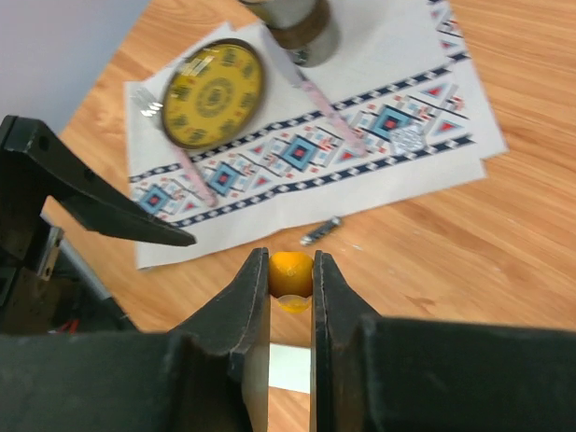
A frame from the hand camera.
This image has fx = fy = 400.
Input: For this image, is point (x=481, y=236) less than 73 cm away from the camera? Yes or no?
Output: yes
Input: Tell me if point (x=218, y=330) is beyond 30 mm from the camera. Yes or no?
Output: yes
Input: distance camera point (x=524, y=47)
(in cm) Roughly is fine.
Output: 35 cm
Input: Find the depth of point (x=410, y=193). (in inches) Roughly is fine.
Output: 14 in
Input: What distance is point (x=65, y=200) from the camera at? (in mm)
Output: 228 mm
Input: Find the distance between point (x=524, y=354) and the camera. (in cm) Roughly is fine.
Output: 3 cm
